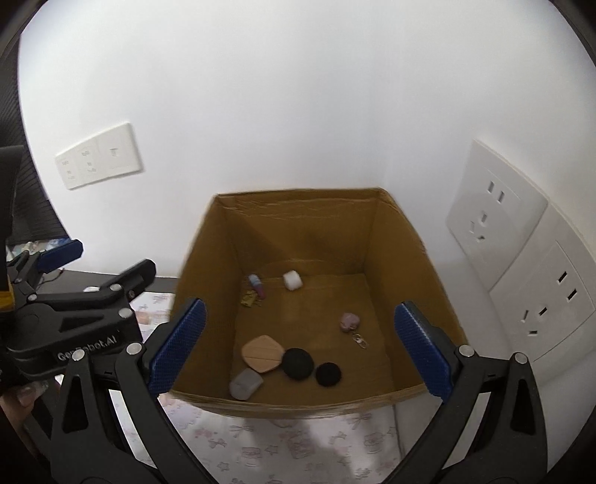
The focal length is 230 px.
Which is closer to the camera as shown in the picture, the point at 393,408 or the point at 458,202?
the point at 458,202

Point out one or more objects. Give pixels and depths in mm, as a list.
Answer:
- box [402,238]: 286 mm

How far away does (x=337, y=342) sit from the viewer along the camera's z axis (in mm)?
366

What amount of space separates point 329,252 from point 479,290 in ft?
0.94

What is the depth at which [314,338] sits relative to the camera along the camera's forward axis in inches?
14.72

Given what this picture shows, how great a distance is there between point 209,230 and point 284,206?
0.385 feet

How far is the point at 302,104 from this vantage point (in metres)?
0.25

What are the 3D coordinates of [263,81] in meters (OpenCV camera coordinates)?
(-0.042, -0.190, 0.224)

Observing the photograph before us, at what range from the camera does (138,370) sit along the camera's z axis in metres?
0.05

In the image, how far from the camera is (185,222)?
1.216 ft

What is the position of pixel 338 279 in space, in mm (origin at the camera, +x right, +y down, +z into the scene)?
(82, 82, 458)

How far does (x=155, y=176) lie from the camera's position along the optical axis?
30.3 centimetres

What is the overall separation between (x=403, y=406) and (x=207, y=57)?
1.907 feet

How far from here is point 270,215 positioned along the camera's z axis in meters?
0.35

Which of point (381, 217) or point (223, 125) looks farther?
point (381, 217)

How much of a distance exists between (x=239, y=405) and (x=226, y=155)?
295 mm

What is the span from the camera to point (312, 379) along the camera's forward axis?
12.51 inches

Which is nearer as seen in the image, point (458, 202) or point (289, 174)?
point (458, 202)
